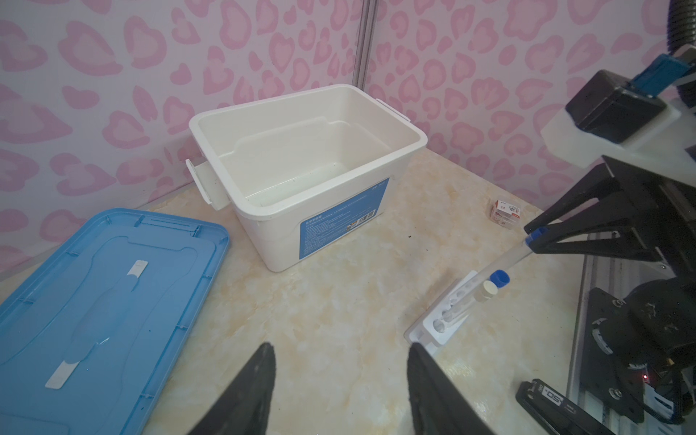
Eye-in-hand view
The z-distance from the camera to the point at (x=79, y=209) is 0.420 metres.
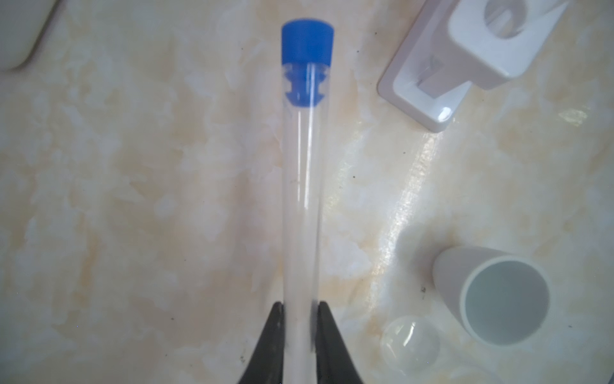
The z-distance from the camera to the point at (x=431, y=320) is 0.143 metres.
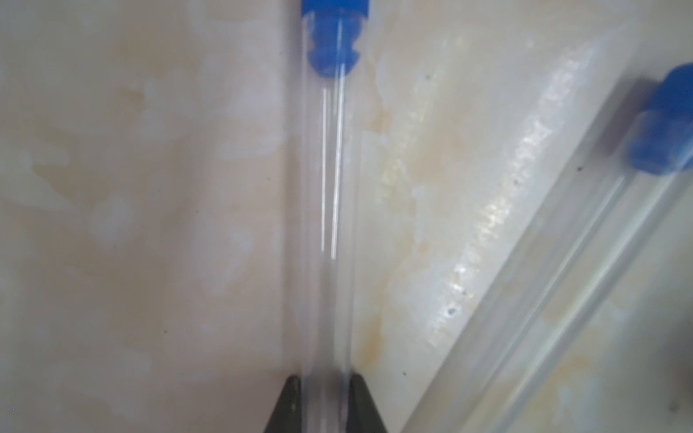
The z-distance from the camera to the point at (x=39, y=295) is 0.088 metres.
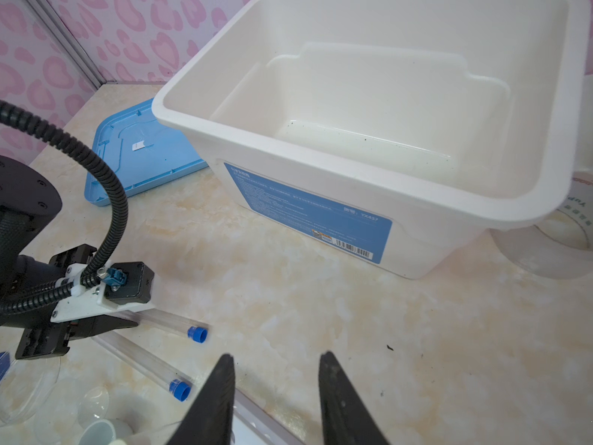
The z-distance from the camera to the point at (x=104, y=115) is 0.574 metres.
